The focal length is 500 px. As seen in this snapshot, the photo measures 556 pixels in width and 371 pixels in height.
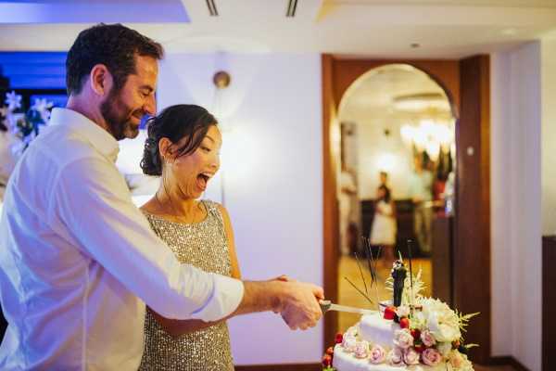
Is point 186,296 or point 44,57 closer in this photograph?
point 186,296

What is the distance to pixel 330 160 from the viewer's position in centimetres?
412

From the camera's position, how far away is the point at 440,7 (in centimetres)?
335

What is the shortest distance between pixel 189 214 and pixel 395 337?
0.82 m

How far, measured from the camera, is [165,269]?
102cm

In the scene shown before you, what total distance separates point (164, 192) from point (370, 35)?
8.15ft

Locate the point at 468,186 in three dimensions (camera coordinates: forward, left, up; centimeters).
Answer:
(435, -167, -1)

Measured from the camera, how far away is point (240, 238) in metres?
4.12

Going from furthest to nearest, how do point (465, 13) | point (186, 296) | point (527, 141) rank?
point (527, 141)
point (465, 13)
point (186, 296)

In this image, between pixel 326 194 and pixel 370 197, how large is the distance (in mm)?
6625

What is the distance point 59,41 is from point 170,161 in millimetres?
2739

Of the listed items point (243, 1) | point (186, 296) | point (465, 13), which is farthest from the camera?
point (465, 13)

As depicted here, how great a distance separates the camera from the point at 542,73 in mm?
3779

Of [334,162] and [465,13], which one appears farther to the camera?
[334,162]

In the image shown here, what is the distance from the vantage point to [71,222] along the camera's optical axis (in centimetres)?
100

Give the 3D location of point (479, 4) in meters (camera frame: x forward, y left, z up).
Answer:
(3.38, -1.37, 1.23)

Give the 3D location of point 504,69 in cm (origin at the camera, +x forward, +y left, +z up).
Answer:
(423, -192, 99)

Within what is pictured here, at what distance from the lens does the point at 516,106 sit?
4145 millimetres

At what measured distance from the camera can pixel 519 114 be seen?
162 inches

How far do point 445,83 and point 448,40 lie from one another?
757 millimetres

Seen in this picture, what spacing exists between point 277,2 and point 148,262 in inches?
88.2

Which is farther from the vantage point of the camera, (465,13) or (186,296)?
(465,13)

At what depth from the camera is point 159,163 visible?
1641 mm
